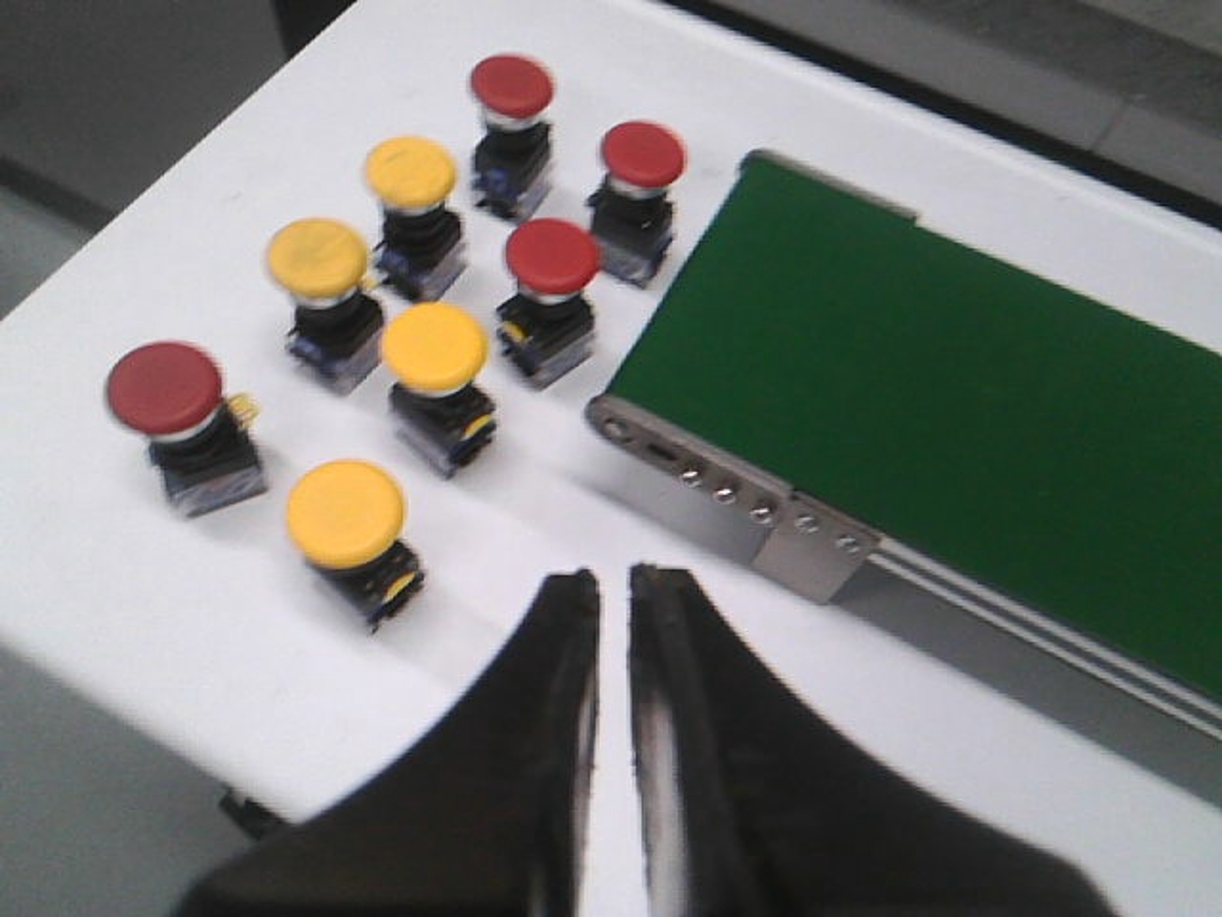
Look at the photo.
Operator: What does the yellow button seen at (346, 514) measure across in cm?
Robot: 3.6 cm
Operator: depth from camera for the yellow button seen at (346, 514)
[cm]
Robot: 30.5 cm
